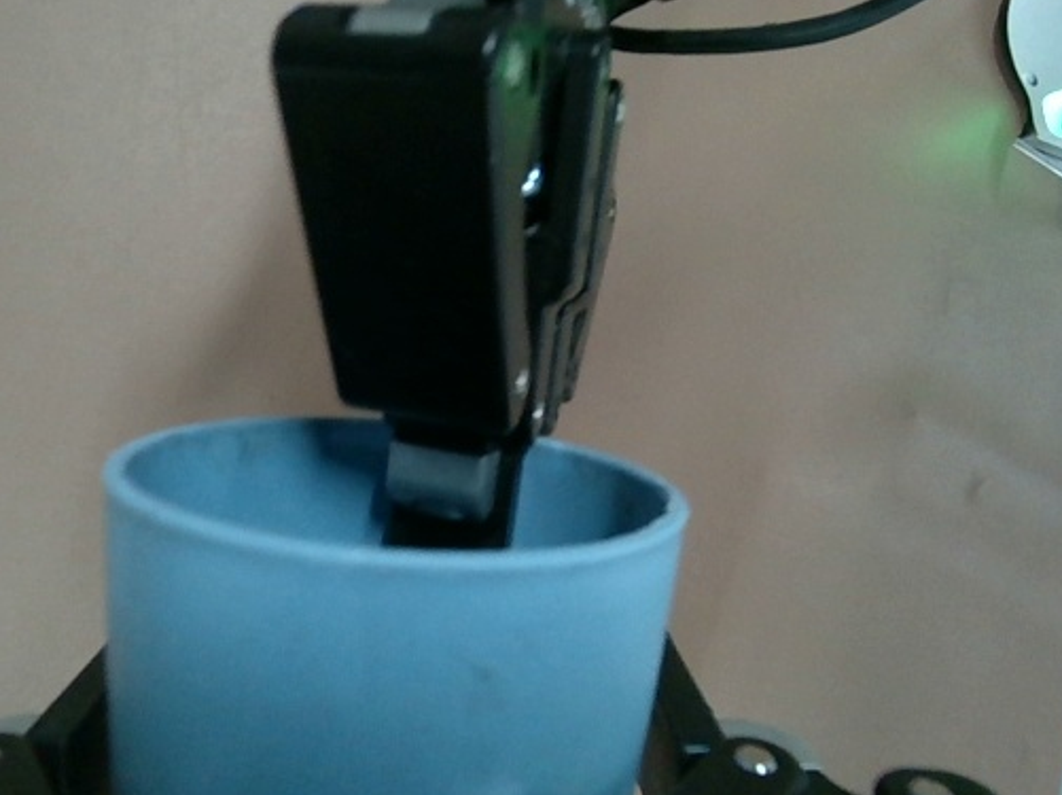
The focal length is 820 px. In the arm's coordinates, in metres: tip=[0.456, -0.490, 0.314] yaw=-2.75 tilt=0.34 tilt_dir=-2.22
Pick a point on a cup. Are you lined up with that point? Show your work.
Cup: at (393, 666)
Where the gripper would land: (393, 678)
Error right in the picture ≈ -0.016 m
Error up in the picture ≈ 0.023 m
Picture right, in the arm's axes = (cos(yaw), sin(yaw)) = (cos(-2.75), sin(-2.75)) = (-0.924, -0.382)
Picture up, in the arm's axes = (-sin(yaw), cos(yaw)) = (0.382, -0.924)
Move = error right × picture right + error up × picture up = -0.016 × (-0.924, -0.382) + 0.023 × (0.382, -0.924) = (0.024, -0.015) m
Target = tip + move = (0.456, -0.490) + (0.024, -0.015) = (0.480, -0.505) m
Length of the move = √(0.024² + (-0.015)²) = 0.028 m
Lined up (within 0.02 m)? 0.028 ≥ 0.02, so no
